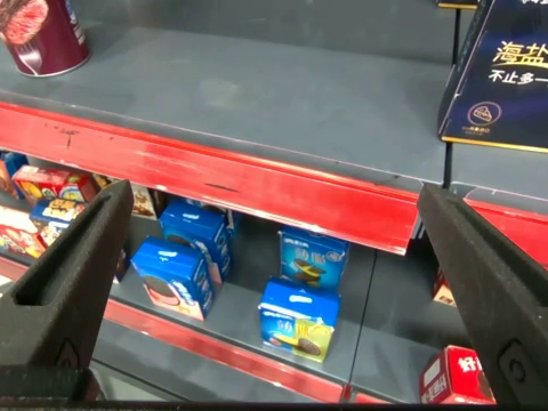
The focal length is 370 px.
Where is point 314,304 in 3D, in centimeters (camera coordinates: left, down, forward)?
(-5.1, 12.5, 47.7)

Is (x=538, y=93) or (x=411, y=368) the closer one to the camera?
(x=538, y=93)

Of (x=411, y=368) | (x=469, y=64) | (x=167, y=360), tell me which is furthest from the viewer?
(x=167, y=360)

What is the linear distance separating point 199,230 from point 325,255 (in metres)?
0.198

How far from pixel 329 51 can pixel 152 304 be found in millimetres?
467

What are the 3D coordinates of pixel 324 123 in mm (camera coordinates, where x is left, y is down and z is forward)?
(-36, -58, 266)

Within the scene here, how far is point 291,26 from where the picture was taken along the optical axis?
0.362m

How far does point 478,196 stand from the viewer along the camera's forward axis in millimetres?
225

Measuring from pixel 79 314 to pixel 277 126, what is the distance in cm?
20.8

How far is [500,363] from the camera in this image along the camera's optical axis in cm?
8.6

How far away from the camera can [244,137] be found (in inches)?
10.18

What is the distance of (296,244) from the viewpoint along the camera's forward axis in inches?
22.16

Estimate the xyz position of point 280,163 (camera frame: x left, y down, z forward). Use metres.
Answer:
(-0.004, -0.027, 0.247)

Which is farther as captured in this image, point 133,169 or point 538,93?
point 133,169

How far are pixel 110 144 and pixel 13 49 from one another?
129 millimetres

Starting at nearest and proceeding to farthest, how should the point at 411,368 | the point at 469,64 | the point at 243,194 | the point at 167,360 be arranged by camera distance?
1. the point at 469,64
2. the point at 243,194
3. the point at 411,368
4. the point at 167,360

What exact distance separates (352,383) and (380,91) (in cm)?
42.2

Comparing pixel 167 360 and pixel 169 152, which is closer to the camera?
pixel 169 152

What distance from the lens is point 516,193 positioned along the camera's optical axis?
0.218 m

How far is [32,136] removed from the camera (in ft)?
0.977

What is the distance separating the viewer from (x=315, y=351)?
0.526 metres

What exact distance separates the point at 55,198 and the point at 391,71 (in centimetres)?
63.8

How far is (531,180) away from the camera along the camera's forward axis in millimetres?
225
